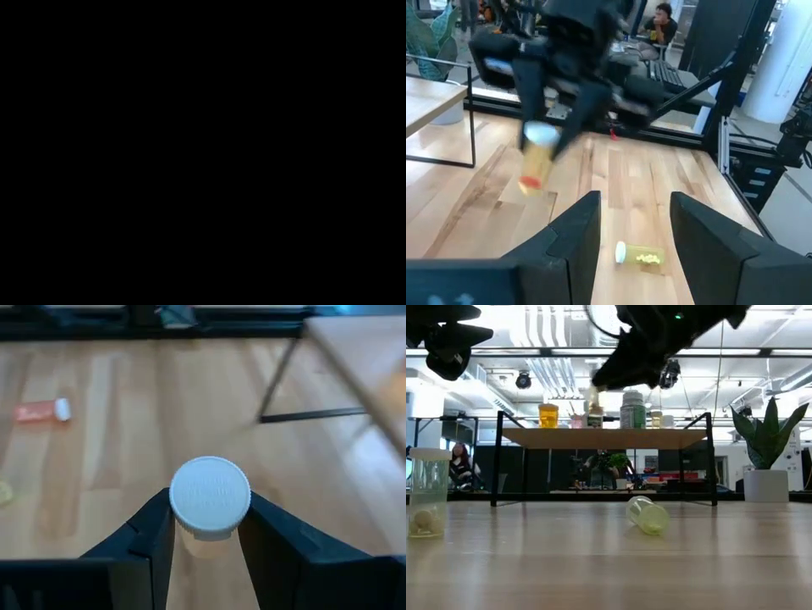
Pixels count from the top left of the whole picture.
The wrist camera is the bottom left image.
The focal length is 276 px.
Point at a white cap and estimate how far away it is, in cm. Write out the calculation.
Pixel: (211, 497)
Edges: (179, 468), (240, 523)
Size in pixels = √((240 − 179)² + (523 − 468)²) = 82 px
Real size ≈ 2.7 cm
Distance from the camera = focal length × real size / size in pixels = 276 × 2.7 / 82 = 9.1 cm
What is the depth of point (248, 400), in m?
0.395
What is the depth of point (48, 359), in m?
0.415
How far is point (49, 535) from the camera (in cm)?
26.3
